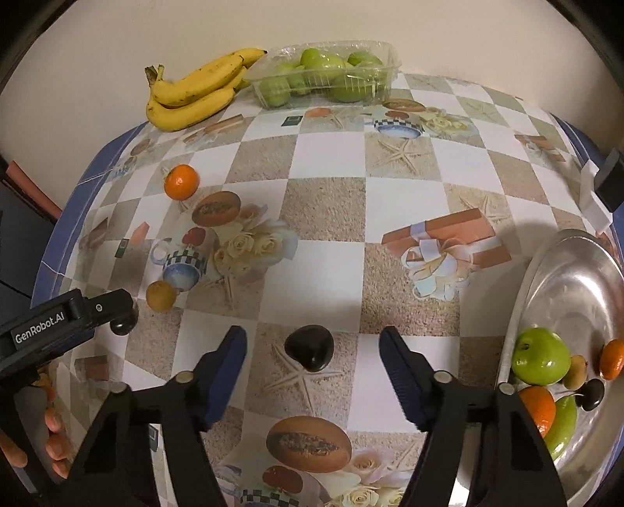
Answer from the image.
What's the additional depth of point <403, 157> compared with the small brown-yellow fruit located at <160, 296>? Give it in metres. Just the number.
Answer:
0.029
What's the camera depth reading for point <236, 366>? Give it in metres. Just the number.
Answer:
0.095
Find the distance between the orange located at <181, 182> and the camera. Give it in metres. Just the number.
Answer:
0.195
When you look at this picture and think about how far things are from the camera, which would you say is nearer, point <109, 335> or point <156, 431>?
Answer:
point <156, 431>
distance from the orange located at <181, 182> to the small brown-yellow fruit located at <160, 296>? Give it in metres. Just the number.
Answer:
0.111
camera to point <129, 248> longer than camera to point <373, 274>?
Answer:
Yes.
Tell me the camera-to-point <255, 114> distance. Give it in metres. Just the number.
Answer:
0.261
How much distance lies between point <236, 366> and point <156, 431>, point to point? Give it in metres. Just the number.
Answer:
0.134
